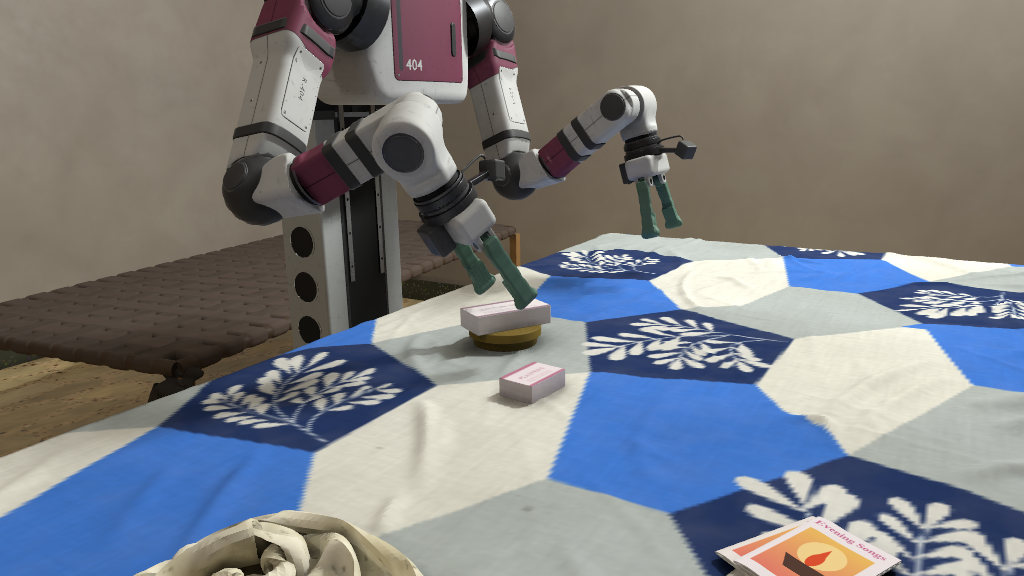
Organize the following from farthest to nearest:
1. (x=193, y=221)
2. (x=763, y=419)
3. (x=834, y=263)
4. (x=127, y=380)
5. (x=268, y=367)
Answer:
(x=193, y=221) → (x=127, y=380) → (x=834, y=263) → (x=268, y=367) → (x=763, y=419)

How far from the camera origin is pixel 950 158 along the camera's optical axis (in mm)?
2222

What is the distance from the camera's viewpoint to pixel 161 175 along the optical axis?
3040 millimetres

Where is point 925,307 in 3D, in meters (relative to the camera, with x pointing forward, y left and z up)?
(1.055, -0.604, -0.028)

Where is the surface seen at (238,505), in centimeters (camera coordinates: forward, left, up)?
(55.2, 20.9, -16.6)

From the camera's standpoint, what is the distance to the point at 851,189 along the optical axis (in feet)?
7.819

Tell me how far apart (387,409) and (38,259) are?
8.309 ft

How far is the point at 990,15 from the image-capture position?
2097 mm

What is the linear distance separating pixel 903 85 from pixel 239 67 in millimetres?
2710

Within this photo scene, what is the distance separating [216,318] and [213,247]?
6.046 feet

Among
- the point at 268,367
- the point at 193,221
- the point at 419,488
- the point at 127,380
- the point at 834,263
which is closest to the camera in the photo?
the point at 419,488

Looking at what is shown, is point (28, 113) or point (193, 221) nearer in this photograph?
point (28, 113)

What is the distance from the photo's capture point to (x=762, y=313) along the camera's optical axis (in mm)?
1046

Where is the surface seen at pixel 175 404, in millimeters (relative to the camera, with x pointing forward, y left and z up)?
(750, 349, -121)

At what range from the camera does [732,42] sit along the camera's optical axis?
2.478 m

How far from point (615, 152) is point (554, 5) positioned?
61.3cm

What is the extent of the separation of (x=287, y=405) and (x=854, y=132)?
217.9 cm

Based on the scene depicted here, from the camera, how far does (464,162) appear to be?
3.154m

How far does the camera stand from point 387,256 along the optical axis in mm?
1381

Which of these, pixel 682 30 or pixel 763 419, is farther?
pixel 682 30

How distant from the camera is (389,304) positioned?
1.402 m

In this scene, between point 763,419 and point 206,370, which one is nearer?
point 763,419

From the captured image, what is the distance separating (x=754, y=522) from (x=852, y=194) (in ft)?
7.043
